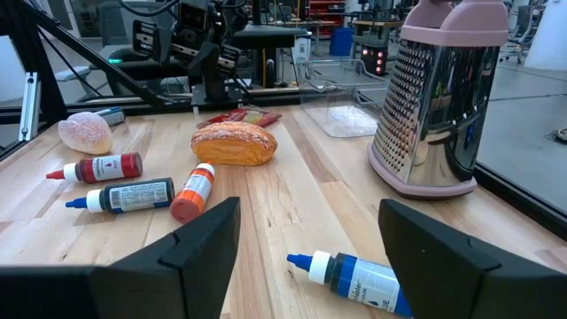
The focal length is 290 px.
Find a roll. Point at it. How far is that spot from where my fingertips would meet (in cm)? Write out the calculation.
Where the fingertips would meet: pixel (311, 210), depth ≈ 10.9 cm
Roll: pixel (234, 143), depth ≈ 44.0 cm
Forward = object depth − fingertip depth = 44.0 − 10.9 = 33.1 cm
Right of the fingertips ≈ -8.6 cm
Down from the fingertips ≈ -4.6 cm
Distance = √(forward² + right² + down²) = √(33.1² + (-8.6)² + (-4.6)²) = 34.5 cm
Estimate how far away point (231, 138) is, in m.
0.438
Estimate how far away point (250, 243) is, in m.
0.312
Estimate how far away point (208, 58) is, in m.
0.506
